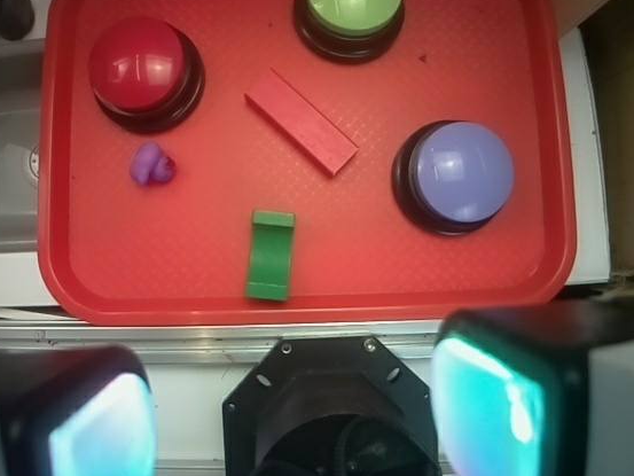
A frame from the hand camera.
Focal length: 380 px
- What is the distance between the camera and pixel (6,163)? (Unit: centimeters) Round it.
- roughly 28 cm
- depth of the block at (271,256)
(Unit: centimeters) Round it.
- roughly 27 cm
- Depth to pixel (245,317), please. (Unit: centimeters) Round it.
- roughly 27 cm
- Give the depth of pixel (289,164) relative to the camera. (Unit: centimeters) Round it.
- roughly 29 cm
